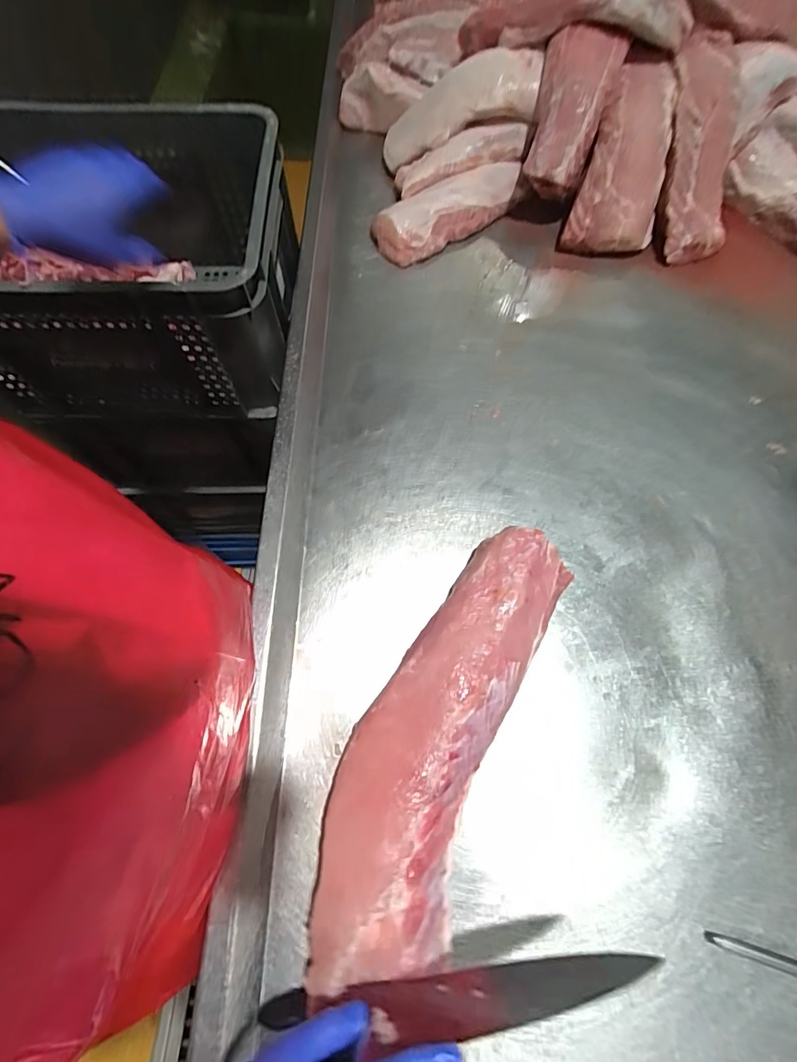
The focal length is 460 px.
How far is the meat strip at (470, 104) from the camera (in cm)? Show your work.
Edge pixels: (386, 132), (541, 73)
Real size ≈ 29.6 cm
Size in the image = √((541 − 386)² + (132 − 73)²) = 166 px
Distance from the camera = focal length × real size ÷ size in the image = 460 × 29.6 ÷ 166 = 82.0 cm
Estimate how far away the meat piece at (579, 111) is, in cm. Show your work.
Edge pixels: (596, 26), (535, 191)
Real size ≈ 29.7 cm
Size in the image = √((596 − 535)² + (191 − 26)²) = 176 px
Distance from the camera = focal length × real size ÷ size in the image = 460 × 29.7 ÷ 176 = 77.6 cm
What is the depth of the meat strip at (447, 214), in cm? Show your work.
Edge pixels: (375, 244), (520, 171)
Real size ≈ 28.9 cm
Size in the image = √((520 − 375)² + (244 − 171)²) = 162 px
Distance from the camera = focal length × real size ÷ size in the image = 460 × 28.9 ÷ 162 = 82.1 cm
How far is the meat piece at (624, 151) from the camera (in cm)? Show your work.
Edge pixels: (658, 54), (587, 255)
Real size ≈ 36.2 cm
Size in the image = √((658 − 587)² + (255 − 54)²) = 213 px
Distance from the camera = focal length × real size ÷ size in the image = 460 × 36.2 ÷ 213 = 78.2 cm
